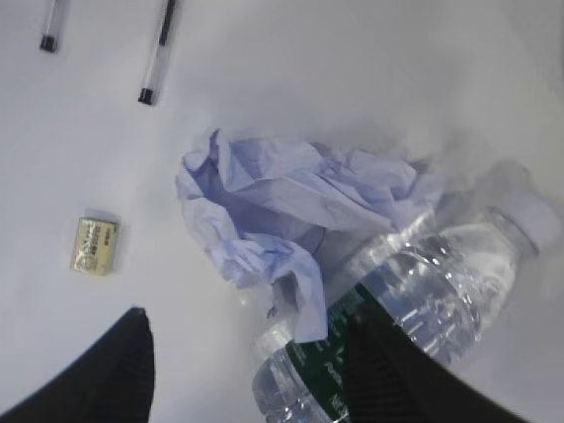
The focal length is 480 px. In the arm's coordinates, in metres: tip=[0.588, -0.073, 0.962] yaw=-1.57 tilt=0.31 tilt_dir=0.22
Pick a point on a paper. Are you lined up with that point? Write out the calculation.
Paper: at (260, 198)
Where the gripper would land: (253, 260)
Gap right in the image ≈ 0.002 m
Gap up in the image ≈ 0.019 m
Image right, in the arm's axes = (cos(yaw), sin(yaw)) = (cos(-1.57), sin(-1.57)) = (0.001, -1.000)
Image up, in the arm's axes = (-sin(yaw), cos(yaw)) = (1.000, 0.001)
Move = gap right · image right + gap up · image up = 0.002 · (0.001, -1.000) + 0.019 · (1.000, 0.001) = (0.019, -0.002) m
Target = tip + move = (0.588, -0.073) + (0.019, -0.002) = (0.607, -0.075) m
Length of the move = √(0.019² + (-0.002)²) = 0.019 m
Lined up (within 0.02 m)? 0.019 < 0.02, so yes
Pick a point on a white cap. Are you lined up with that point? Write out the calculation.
White cap: at (536, 217)
Where the gripper would land: (253, 260)
Gap right in the image ≈ 0.140 m
Gap up in the image ≈ 0.009 m
Image right, in the arm's axes = (cos(yaw), sin(yaw)) = (cos(-1.57), sin(-1.57)) = (0.001, -1.000)
Image up, in the arm's axes = (-sin(yaw), cos(yaw)) = (1.000, 0.001)
Move = gap right · image right + gap up · image up = 0.140 · (0.001, -1.000) + 0.009 · (1.000, 0.001) = (0.009, -0.140) m
Target = tip + move = (0.588, -0.073) + (0.009, -0.140) = (0.597, -0.213) m
Length of the move = √(0.009² + (-0.140)²) = 0.140 m
Lined up (within 0.02 m)? 0.140 ≥ 0.02, so no
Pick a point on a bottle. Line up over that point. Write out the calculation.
Bottle: at (443, 286)
Where the gripper would land: (253, 260)
Gap right in the image ≈ 0.091 m
Gap up in the image ≈ -0.022 m
Image right, in the arm's axes = (cos(yaw), sin(yaw)) = (cos(-1.57), sin(-1.57)) = (0.001, -1.000)
Image up, in the arm's axes = (-sin(yaw), cos(yaw)) = (1.000, 0.001)
Move = gap right · image right + gap up · image up = 0.091 · (0.001, -1.000) + (-0.022) · (1.000, 0.001) = (-0.022, -0.091) m
Target = tip + move = (0.588, -0.073) + (-0.022, -0.091) = (0.566, -0.164) m
Length of the move = √((-0.022)² + (-0.091)²) = 0.094 m
Lined up before the move (within 0.02 m)? 0.094 ≥ 0.02, so no
